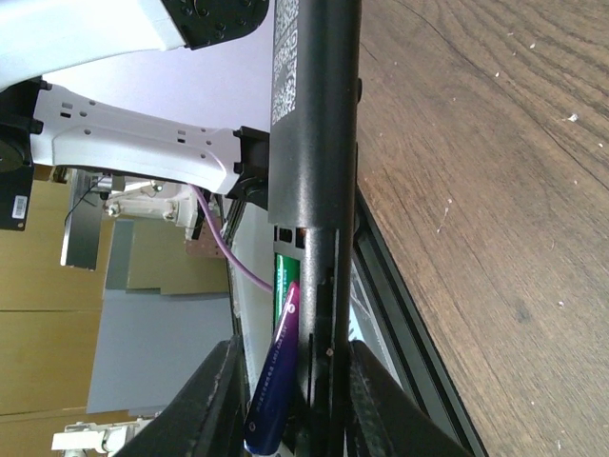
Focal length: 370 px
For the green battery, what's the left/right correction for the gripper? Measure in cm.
0.5 cm to the left
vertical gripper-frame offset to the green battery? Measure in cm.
2.7 cm up
